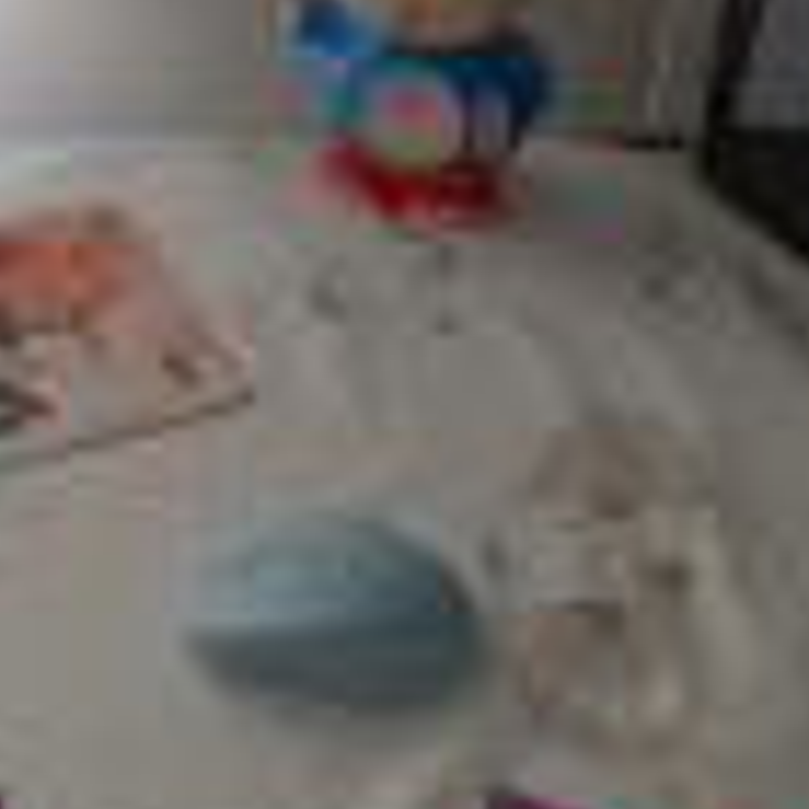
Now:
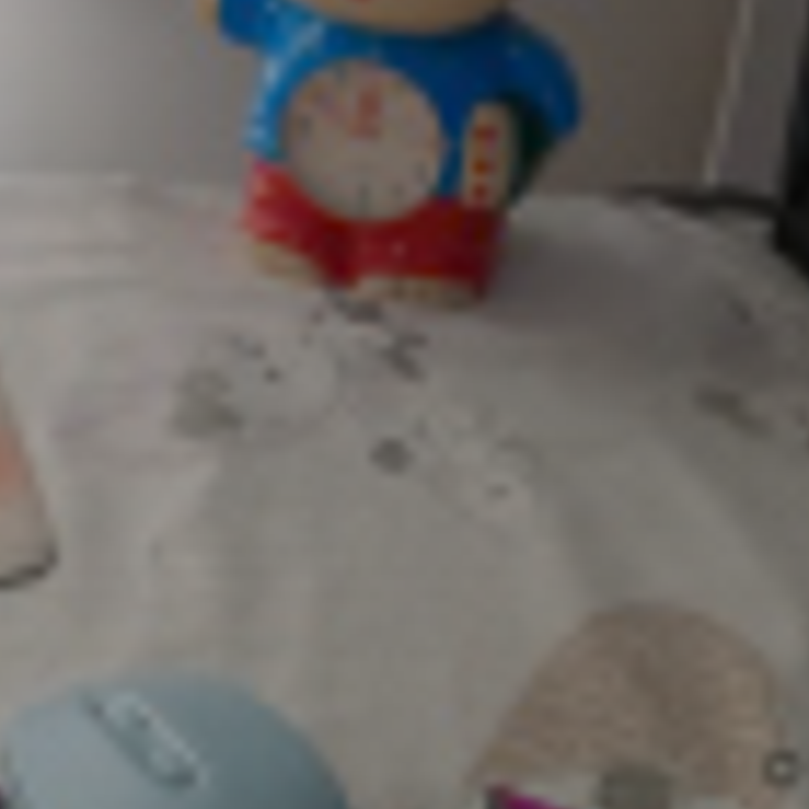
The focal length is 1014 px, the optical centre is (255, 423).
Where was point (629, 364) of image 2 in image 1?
[592, 262]
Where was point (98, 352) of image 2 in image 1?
[243, 267]
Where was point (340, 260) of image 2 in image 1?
[392, 197]
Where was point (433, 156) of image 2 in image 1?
[456, 127]
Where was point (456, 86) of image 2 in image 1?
[472, 80]
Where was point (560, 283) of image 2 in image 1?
[542, 206]
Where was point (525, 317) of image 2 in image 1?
[520, 232]
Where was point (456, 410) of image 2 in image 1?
[481, 295]
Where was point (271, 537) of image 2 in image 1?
[382, 375]
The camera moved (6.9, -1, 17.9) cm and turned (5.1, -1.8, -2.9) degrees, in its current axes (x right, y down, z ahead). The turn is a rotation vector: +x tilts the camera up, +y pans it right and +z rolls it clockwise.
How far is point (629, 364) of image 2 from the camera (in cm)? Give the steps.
Same point in image 1: (592, 262)
Lens distortion: too large to triangulate
Estimated depth ≈ 37.3 cm
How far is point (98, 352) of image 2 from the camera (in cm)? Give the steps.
Same point in image 1: (243, 267)
Lens distortion: small
Without the rotation = (243, 267) rotated by (-5.1, 1.8, 2.9) degrees = (280, 359)
Disparity in x = 280 - 98 = 182 px
Pixels from centre = 280 - 255 = 25 px
Depth = (focal length × move right - pixels from centre × move ahead) / disparity = (1014 × 6.9 - 25 × 17.9) / 182 = (6996.6 - 447.5) / 182 = 6549.1 / 182 = 36.0 cm
